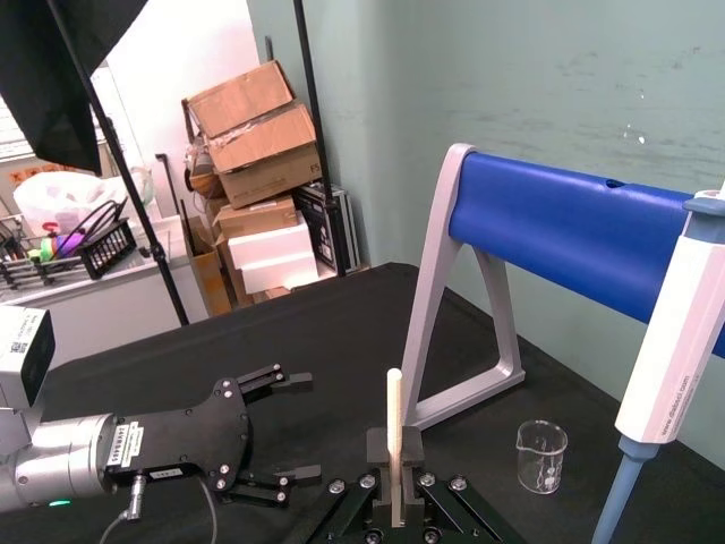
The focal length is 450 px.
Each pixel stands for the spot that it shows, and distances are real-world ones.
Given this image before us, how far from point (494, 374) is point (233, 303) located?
1.861 meters

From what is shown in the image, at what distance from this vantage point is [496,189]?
32.6 centimetres

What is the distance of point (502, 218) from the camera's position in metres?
0.324

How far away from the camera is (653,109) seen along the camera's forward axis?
60.7cm

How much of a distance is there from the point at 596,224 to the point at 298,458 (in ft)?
1.132

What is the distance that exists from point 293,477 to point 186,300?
1.012 m

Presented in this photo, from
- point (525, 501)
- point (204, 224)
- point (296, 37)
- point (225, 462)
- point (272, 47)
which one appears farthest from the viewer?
point (204, 224)

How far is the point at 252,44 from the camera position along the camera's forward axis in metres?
2.308

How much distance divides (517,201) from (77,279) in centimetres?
113.8

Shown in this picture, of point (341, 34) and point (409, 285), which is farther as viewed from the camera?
point (341, 34)

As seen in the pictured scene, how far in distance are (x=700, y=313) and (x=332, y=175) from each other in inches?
69.22

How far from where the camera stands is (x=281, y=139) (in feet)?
5.447

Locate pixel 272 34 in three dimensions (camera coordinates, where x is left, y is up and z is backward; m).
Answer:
(0.434, 1.124, -2.033)

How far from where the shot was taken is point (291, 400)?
1.705ft

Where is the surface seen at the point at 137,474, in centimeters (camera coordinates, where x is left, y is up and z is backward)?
(16.1, -13.7, -31.0)

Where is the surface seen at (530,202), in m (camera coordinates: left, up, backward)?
(-0.110, 0.052, -0.300)

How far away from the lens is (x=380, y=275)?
2.554 ft

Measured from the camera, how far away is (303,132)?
5.502ft

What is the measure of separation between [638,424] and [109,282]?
3.878 feet

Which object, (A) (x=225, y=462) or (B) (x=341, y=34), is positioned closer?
(A) (x=225, y=462)

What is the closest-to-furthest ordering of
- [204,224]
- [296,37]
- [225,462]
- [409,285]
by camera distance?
1. [225,462]
2. [409,285]
3. [296,37]
4. [204,224]

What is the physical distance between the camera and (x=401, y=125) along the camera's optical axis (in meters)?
1.233

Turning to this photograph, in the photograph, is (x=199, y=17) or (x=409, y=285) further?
(x=199, y=17)
